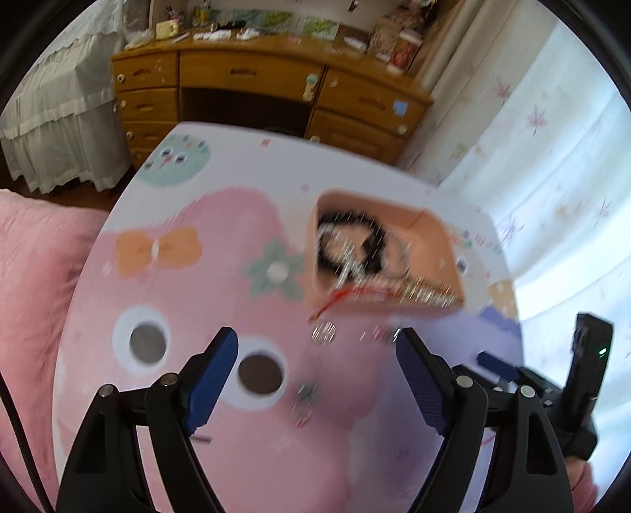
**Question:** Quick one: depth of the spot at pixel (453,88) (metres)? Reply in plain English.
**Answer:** Seen from the camera, the spot at pixel (453,88) lies at a depth of 0.474 m.

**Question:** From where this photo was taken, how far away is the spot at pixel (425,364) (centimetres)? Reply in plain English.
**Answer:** From the viewpoint of this photo, the spot at pixel (425,364) is 7.8 cm away.

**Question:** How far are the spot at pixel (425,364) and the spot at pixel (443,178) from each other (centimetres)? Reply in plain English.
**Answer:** Between the spot at pixel (425,364) and the spot at pixel (443,178), the distance is 58.0 cm.

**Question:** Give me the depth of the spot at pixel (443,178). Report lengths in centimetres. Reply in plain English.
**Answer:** Measured from the camera, the spot at pixel (443,178) is 51.7 cm away.

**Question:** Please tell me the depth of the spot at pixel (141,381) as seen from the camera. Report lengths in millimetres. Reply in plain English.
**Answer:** The spot at pixel (141,381) sits 163 mm from the camera.

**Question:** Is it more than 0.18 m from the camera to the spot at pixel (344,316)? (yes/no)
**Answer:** Yes.

